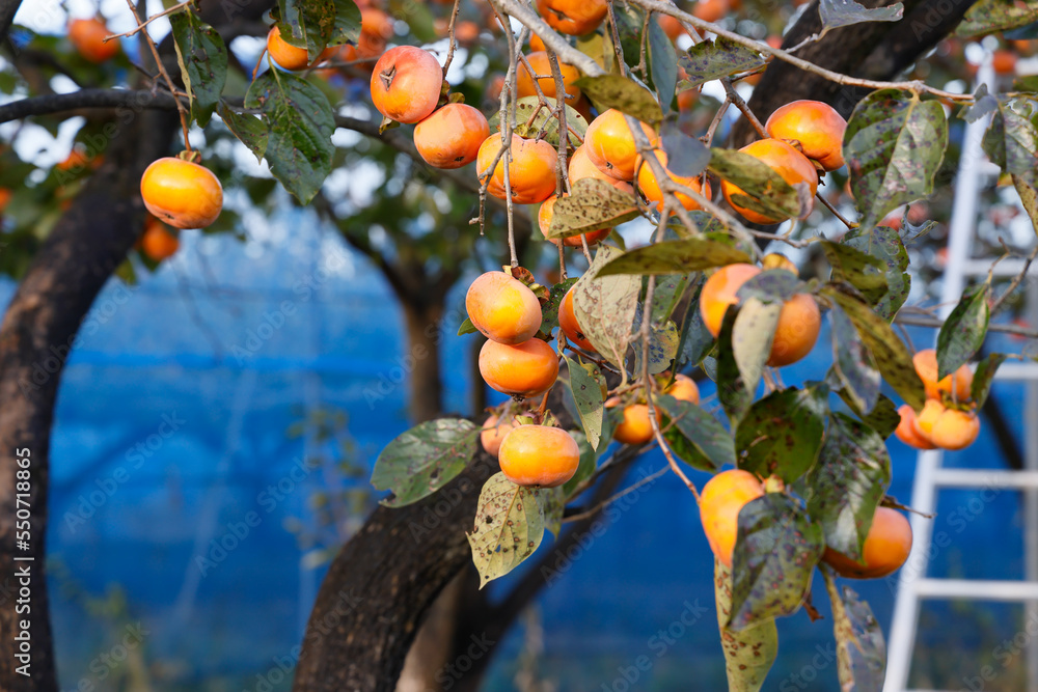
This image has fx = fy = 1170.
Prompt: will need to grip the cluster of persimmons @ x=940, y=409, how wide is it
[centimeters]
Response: About 8.5 centimeters.

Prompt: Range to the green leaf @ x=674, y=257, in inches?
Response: About 28.6 inches.

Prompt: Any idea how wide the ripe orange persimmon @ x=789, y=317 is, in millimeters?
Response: About 80 millimeters.

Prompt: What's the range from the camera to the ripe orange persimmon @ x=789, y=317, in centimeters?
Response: About 72.9 centimeters.

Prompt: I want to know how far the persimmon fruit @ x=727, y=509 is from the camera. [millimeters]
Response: About 797 millimeters.

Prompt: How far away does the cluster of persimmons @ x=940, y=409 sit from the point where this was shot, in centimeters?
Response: About 131.6 centimeters.

